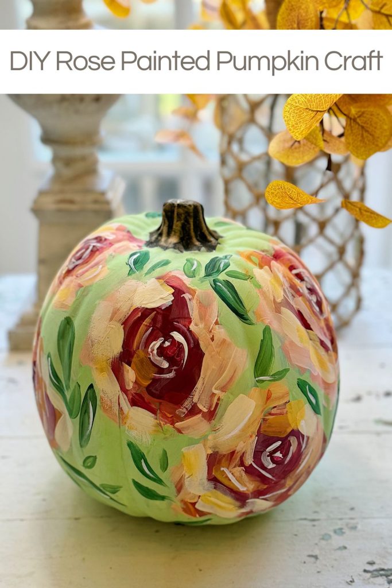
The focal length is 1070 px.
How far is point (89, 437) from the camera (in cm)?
75.1
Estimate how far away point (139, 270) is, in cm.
76.0
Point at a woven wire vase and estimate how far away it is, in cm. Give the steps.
Location: (299, 224)
Endpoints: (223, 96), (359, 305)
Size in pixels = √((359 - 223)² + (305 - 96)²) = 249 px
Real size ≈ 26.5 cm
Distance = focal length × real size / size in pixels = 1070 × 26.5 / 249 = 113.9 cm
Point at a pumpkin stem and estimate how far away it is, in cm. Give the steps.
Location: (183, 228)
Endpoints: (160, 224), (220, 235)
Size in pixels = √((220 - 160)² + (235 - 224)²) = 61 px
Real size ≈ 4.5 cm
Distance = focal length × real size / size in pixels = 1070 × 4.5 / 61 = 78.9 cm
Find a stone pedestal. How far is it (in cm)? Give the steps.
Location: (68, 188)
Endpoints: (28, 348), (81, 96)
Size in pixels = √((81 - 28)² + (348 - 96)²) = 258 px
Real size ≈ 26.6 cm
Distance = focal length × real size / size in pixels = 1070 × 26.6 / 258 = 110.3 cm
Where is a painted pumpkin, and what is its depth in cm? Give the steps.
Location: (186, 368)
Endpoints: (113, 222), (256, 511)
Size in pixels = √((256 - 113)² + (511 - 222)²) = 322 px
Real size ≈ 22.6 cm
Distance = focal length × real size / size in pixels = 1070 × 22.6 / 322 = 75.1 cm
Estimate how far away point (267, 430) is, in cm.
73.9
